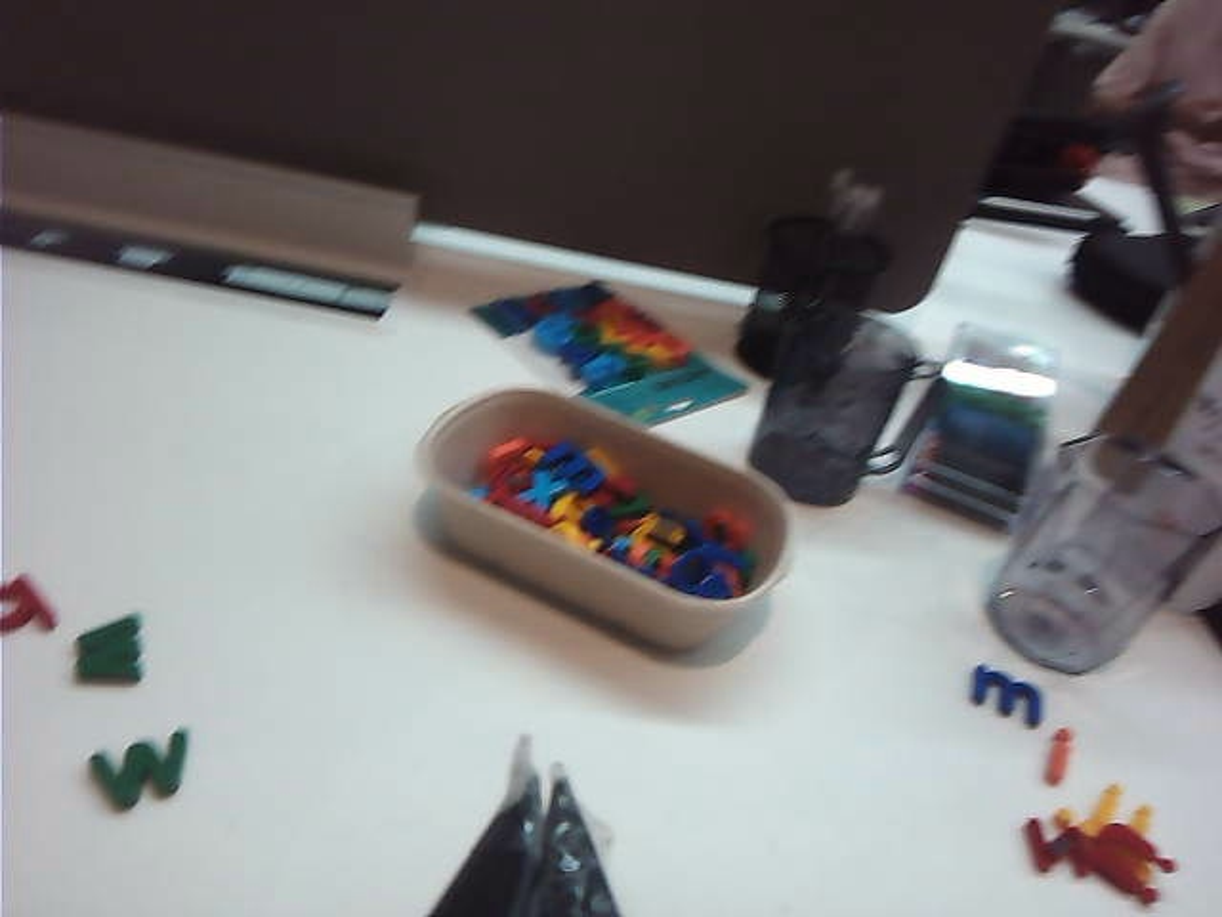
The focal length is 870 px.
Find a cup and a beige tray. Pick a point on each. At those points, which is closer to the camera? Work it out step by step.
Cup: pixel (1117, 524), depth ≈ 40.0 cm
Beige tray: pixel (694, 486), depth ≈ 46.7 cm
Comparison: 40.0 < 46.7
Closer: cup
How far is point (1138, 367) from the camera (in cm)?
59.9
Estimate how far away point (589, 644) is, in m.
0.407
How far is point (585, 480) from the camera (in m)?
0.458
